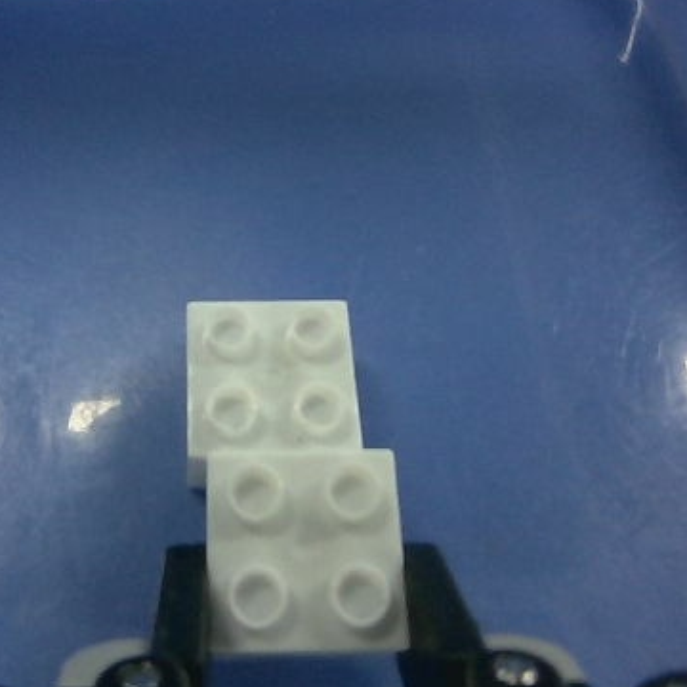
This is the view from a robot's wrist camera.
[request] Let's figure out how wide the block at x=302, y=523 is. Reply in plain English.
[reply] About 0.031m across.
